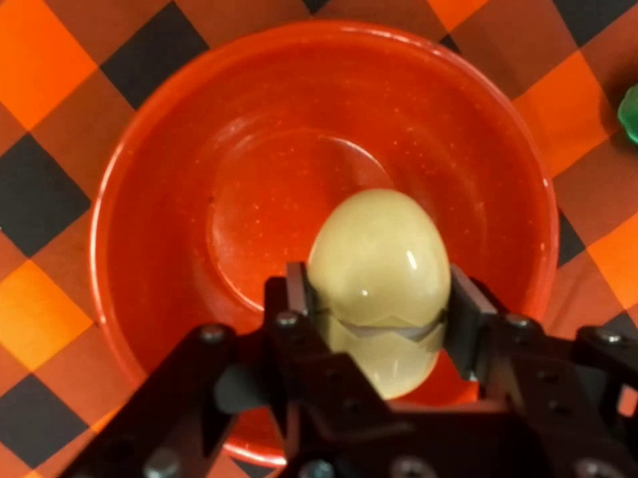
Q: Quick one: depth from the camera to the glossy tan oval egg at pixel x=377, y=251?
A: ~14.4 cm
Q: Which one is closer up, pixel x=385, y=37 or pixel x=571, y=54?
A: pixel x=385, y=37
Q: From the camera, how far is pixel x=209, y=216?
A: ~21.3 cm
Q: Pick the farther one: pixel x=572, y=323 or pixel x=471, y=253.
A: pixel x=572, y=323
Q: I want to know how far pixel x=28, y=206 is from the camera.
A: ~20.8 cm
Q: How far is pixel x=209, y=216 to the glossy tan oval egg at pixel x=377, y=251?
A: ~9.6 cm
